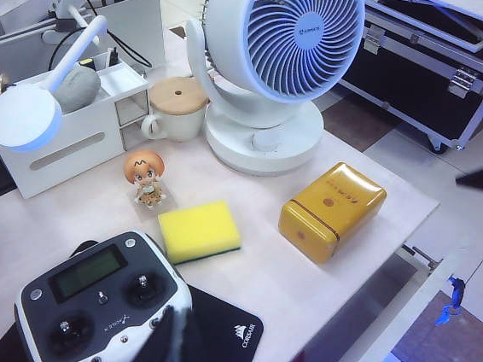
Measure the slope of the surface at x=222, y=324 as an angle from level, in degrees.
approx. 0 deg
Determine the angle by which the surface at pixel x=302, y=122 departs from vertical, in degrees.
approx. 88 deg
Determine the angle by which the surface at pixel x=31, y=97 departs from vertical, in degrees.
approx. 60 deg
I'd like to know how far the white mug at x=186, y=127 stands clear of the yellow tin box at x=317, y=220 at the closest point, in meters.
approx. 0.220 m
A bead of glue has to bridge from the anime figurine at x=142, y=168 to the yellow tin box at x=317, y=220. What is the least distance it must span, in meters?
approx. 0.169 m
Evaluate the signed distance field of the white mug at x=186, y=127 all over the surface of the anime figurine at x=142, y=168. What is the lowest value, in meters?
approx. 0.100 m
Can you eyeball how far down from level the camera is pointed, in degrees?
approx. 49 deg
